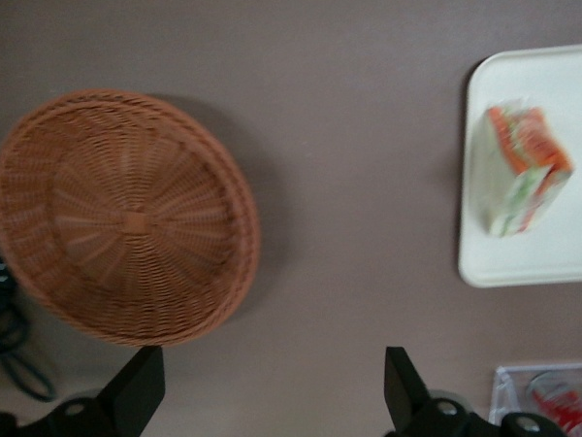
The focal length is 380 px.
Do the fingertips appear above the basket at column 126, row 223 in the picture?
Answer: no
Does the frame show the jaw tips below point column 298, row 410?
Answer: no
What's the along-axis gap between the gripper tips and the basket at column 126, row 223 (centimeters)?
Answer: 29.5 cm
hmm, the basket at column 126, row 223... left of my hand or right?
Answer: left
